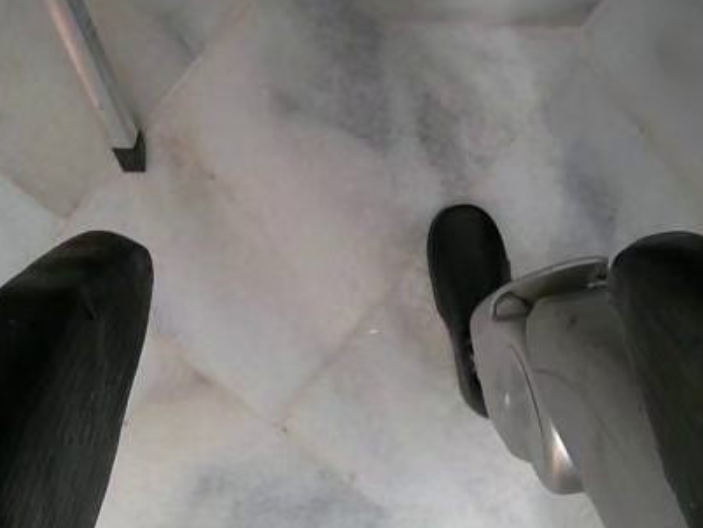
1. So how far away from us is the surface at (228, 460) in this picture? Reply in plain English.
The estimated depth of the surface at (228, 460) from the camera is 65.5 cm.
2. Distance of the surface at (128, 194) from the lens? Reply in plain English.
The depth of the surface at (128, 194) is 63.1 cm.
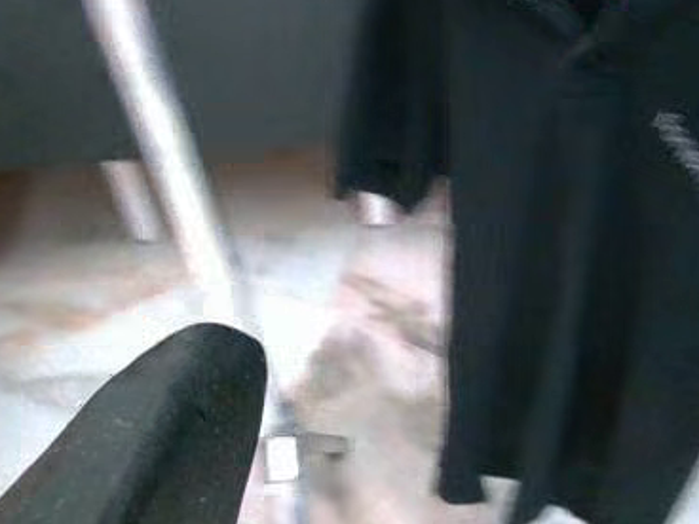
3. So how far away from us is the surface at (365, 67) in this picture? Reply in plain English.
The estimated depth of the surface at (365, 67) from the camera is 53.6 cm.
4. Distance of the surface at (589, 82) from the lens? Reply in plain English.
The depth of the surface at (589, 82) is 40.2 cm.
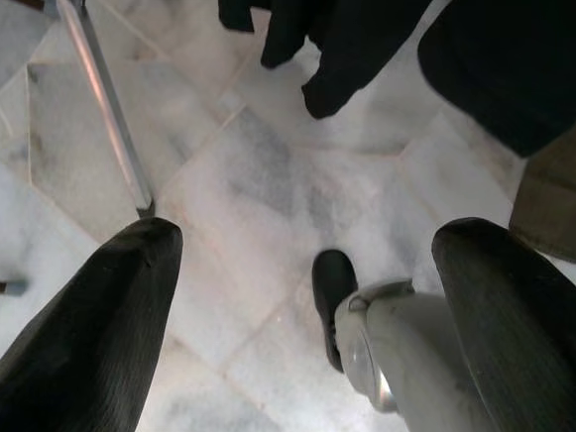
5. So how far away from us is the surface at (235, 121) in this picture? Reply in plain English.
The estimated depth of the surface at (235, 121) from the camera is 64.7 cm.
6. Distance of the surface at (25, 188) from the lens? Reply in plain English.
The depth of the surface at (25, 188) is 62.8 cm.
